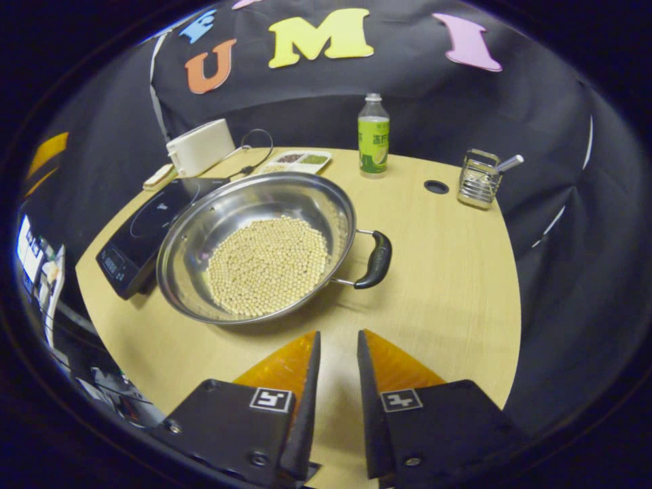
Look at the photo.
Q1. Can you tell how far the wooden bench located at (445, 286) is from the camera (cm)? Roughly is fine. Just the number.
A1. 25

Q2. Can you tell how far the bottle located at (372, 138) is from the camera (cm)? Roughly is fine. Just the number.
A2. 38

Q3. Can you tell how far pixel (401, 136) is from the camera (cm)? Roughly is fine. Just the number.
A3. 58

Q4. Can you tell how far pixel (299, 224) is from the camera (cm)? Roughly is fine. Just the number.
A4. 34

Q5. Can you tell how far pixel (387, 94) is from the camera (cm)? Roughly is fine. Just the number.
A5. 48

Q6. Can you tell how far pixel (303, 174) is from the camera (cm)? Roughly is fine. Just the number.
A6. 32

